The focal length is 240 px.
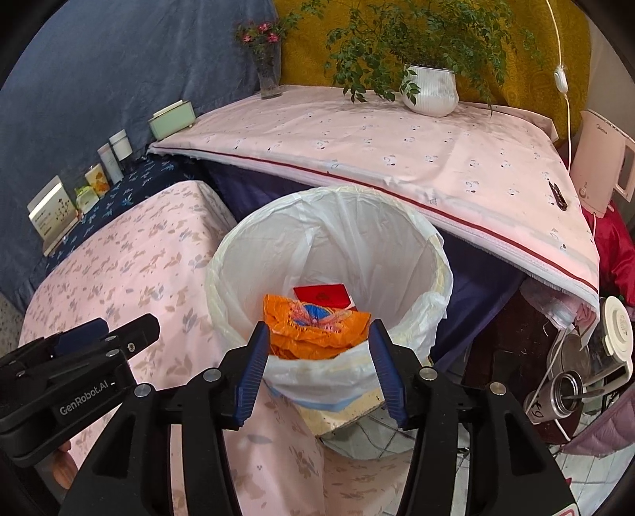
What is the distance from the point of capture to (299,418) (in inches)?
9.84

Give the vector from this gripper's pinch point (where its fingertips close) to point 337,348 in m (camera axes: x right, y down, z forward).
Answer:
(0.023, 0.070, 0.179)

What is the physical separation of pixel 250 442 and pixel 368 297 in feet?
1.029

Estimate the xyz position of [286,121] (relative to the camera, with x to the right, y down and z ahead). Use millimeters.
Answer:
(-83, -373, 551)

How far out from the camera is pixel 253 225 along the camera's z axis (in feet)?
1.010

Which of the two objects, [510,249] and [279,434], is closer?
[279,434]

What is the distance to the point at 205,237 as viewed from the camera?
0.332 m

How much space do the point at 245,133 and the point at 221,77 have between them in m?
0.761

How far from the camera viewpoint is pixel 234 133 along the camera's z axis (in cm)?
51.5

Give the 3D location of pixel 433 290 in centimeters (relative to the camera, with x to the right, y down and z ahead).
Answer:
(10.0, 2.0, 19.8)

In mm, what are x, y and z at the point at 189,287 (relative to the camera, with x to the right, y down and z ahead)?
(-149, 24, 255)

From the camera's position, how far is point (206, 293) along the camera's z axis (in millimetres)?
229

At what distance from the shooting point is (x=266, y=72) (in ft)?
2.765

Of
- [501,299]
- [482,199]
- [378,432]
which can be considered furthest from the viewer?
[378,432]

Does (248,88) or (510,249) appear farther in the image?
(248,88)

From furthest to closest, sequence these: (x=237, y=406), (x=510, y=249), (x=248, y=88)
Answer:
(x=248, y=88) → (x=510, y=249) → (x=237, y=406)

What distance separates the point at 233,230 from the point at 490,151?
473 millimetres

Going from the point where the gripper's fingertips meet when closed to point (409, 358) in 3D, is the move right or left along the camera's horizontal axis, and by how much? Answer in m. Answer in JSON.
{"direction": "right", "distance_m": 0.034}

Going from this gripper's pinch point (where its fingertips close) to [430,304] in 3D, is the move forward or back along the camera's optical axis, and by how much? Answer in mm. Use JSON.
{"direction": "forward", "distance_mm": 53}

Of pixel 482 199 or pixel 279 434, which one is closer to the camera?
pixel 279 434

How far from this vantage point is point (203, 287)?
0.254 m

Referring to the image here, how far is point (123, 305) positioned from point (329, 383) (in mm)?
292

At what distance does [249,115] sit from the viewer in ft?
2.244

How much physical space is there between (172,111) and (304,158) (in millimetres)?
775

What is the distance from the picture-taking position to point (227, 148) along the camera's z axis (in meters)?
0.462

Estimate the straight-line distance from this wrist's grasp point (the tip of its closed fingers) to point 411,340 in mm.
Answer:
82

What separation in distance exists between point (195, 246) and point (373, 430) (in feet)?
2.699
